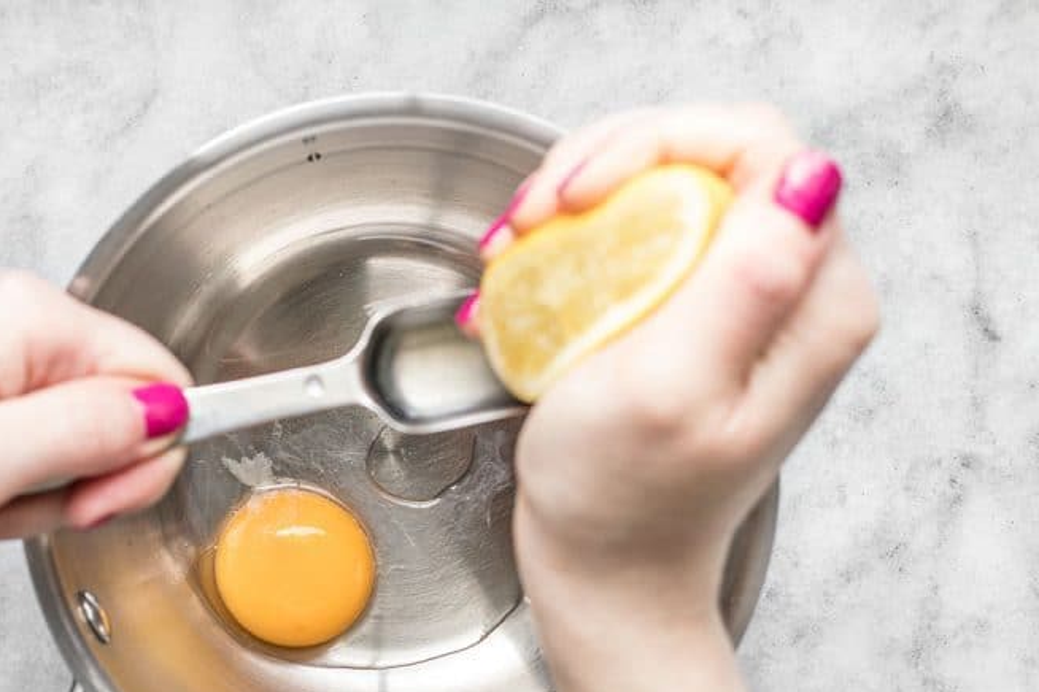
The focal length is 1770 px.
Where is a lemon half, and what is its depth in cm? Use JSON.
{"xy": [596, 275], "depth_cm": 37.1}
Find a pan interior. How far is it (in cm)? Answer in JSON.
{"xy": [424, 502], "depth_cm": 51.4}
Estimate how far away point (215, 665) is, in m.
0.491
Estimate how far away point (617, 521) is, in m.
0.354
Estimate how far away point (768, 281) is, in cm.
32.7
